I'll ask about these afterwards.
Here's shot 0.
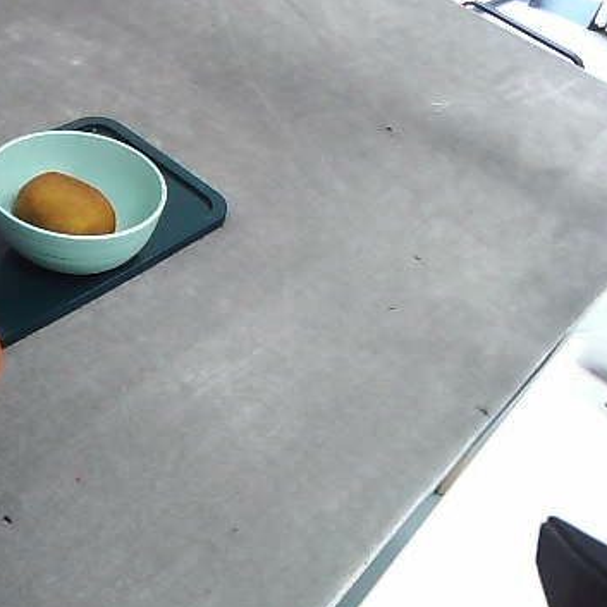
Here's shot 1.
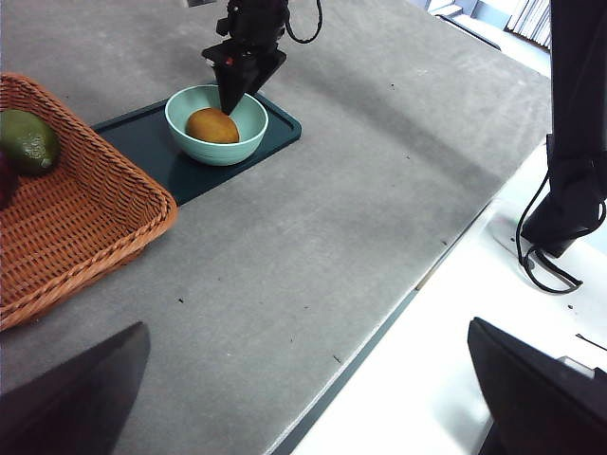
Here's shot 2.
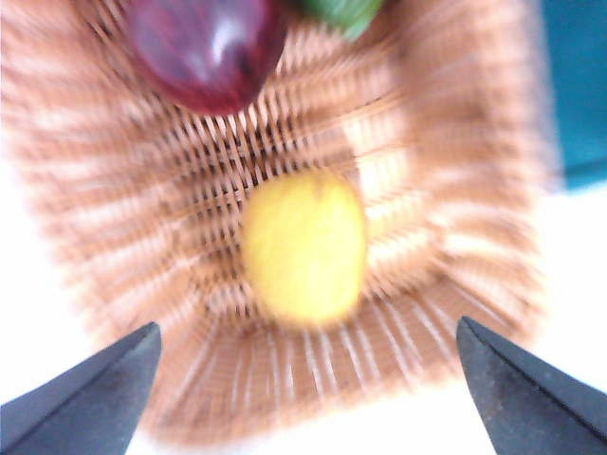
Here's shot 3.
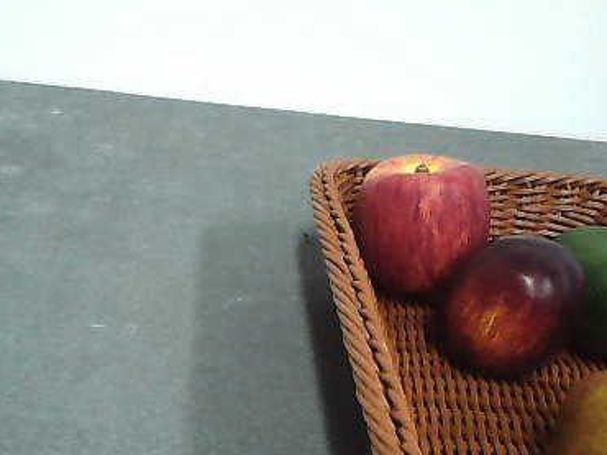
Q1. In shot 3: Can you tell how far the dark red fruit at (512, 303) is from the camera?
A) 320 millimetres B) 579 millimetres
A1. A) 320 millimetres

